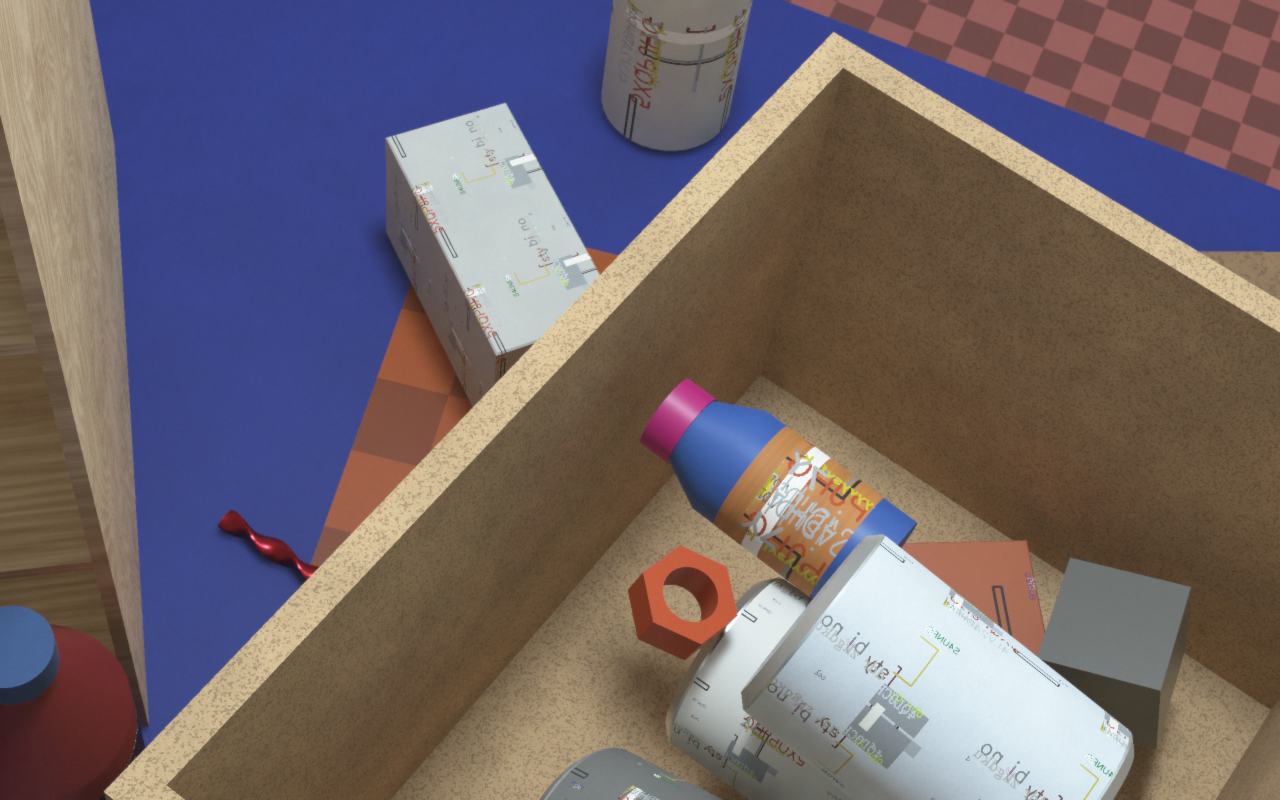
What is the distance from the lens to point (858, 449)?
0.974 metres

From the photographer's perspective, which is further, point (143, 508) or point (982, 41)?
point (982, 41)

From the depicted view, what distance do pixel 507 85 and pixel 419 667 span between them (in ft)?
1.279

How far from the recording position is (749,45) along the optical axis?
110.6 cm

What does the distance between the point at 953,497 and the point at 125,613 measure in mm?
377

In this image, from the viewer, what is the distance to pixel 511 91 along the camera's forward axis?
1073 mm

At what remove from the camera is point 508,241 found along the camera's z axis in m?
0.931

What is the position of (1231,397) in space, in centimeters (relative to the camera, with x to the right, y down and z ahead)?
(22.5, -0.1, 80.0)

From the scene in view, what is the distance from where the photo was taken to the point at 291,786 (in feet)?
2.411

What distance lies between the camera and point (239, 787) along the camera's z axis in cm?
68.7

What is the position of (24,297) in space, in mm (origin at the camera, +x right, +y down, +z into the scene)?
(-178, -30, 609)

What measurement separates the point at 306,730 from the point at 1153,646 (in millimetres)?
340

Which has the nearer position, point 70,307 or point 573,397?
point 70,307

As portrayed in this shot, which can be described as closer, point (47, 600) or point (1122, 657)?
point (1122, 657)

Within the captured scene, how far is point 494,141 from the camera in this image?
96.1 cm

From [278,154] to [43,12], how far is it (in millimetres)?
336

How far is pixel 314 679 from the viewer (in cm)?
68.9

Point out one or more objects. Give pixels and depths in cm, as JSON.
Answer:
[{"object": "box", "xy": [482, 240], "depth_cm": 93.0}, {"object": "block", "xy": [1119, 642], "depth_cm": 83.7}]
